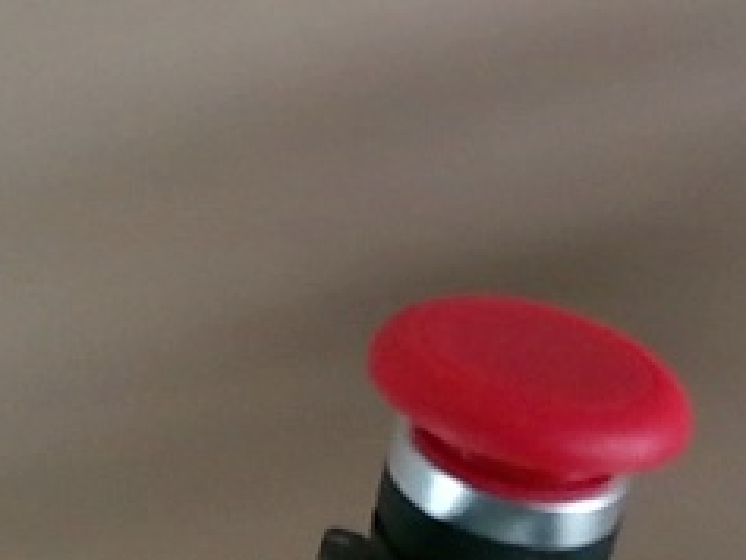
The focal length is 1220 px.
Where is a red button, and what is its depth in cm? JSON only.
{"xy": [536, 404], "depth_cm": 13.6}
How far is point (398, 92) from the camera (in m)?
0.41
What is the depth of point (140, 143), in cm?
42.5
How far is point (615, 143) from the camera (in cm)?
41.3
